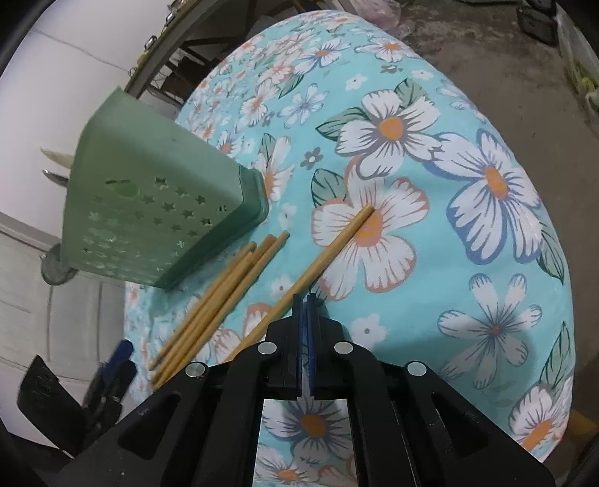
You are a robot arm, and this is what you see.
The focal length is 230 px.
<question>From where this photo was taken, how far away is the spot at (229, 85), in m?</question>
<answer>0.319</answer>
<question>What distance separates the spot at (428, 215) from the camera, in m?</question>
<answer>0.096</answer>
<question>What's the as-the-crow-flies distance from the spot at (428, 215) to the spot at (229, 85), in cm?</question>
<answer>38.3</answer>
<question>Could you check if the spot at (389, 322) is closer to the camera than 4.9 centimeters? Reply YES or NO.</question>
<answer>NO</answer>
